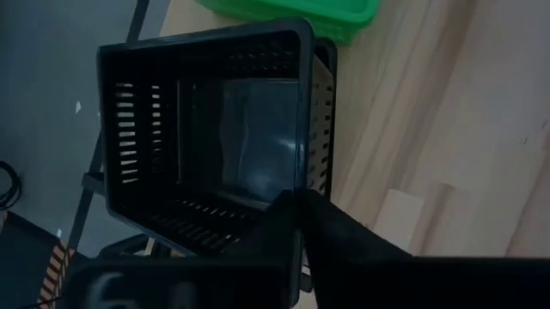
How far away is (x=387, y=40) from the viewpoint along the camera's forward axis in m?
0.34

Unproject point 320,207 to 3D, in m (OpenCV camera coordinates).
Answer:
(0.014, 0.016, 0.088)

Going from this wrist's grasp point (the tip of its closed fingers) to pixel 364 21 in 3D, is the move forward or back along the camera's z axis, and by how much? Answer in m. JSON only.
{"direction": "forward", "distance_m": 0.033}

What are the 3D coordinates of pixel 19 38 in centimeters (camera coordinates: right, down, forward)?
(-145.7, -67.4, 156.1)

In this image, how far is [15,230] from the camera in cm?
156.6

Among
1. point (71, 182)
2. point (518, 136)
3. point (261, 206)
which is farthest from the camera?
point (71, 182)

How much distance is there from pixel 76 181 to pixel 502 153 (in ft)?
5.74

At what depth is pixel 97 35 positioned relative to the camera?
4.672 ft

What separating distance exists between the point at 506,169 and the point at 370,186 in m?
0.14

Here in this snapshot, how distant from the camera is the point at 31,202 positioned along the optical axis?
1.53 meters

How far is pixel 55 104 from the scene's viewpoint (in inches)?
58.66

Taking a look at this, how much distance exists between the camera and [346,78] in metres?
0.35

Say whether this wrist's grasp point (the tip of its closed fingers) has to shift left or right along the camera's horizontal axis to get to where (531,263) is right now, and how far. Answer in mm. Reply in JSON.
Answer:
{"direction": "right", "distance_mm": 23}

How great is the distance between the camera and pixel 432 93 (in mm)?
323

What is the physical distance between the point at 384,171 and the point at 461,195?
8.6 centimetres

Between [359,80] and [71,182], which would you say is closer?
[359,80]

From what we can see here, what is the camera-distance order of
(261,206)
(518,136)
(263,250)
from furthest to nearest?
(518,136) → (261,206) → (263,250)

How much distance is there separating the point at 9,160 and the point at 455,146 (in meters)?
2.13

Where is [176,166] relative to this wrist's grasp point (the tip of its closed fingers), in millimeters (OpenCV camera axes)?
(-92, -11, 118)

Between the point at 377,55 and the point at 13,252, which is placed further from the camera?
the point at 13,252

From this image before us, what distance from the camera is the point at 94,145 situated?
1426 mm

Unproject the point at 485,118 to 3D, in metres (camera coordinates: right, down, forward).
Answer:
(0.233, -0.043, 0.309)

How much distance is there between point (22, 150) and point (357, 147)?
1944 millimetres

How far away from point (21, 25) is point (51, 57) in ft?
0.96

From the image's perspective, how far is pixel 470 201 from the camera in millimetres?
311

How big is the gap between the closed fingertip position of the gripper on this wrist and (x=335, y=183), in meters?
0.25
